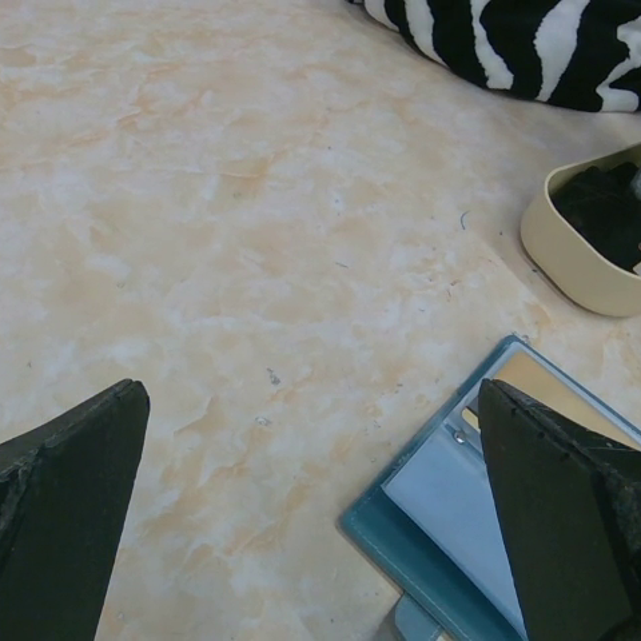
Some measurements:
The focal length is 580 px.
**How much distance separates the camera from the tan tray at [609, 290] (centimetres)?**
34.4

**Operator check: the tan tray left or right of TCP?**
right

